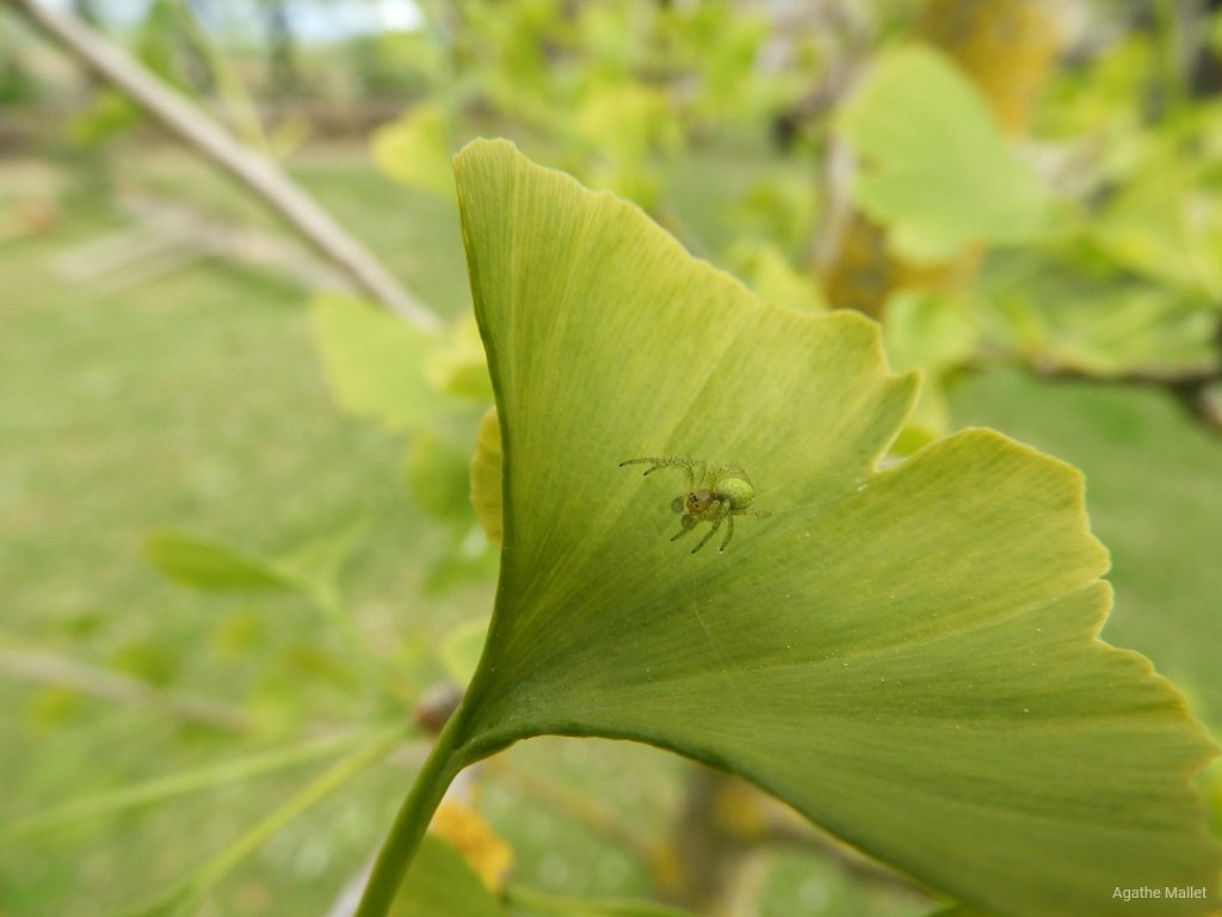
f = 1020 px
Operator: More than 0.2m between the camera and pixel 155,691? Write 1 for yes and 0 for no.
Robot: 1
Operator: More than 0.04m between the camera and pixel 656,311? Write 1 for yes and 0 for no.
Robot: 1
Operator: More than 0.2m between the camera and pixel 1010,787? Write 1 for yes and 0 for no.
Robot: 0
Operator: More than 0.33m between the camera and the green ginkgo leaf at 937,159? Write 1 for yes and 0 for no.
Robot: 0
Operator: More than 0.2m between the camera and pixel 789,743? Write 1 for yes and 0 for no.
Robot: 0
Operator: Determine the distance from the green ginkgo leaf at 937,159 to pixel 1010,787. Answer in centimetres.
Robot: 16.0cm
